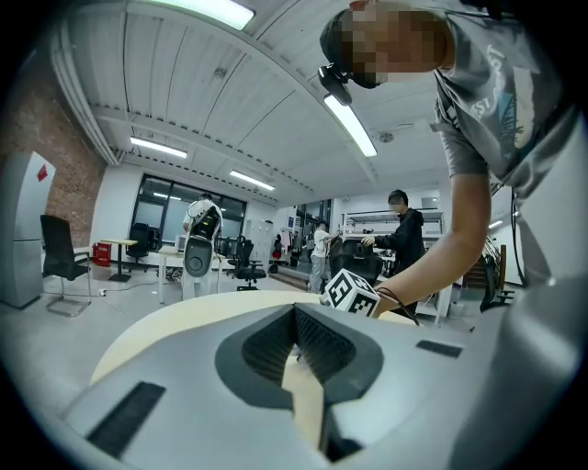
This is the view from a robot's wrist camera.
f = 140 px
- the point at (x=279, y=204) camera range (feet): 18.9
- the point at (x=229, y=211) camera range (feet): 15.9
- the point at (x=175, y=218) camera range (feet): 11.8
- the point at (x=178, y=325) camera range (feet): 1.0
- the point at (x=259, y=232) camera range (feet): 16.3
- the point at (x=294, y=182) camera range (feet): 12.9
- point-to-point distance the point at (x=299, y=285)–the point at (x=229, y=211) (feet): 11.9
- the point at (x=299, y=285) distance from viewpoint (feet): 12.6
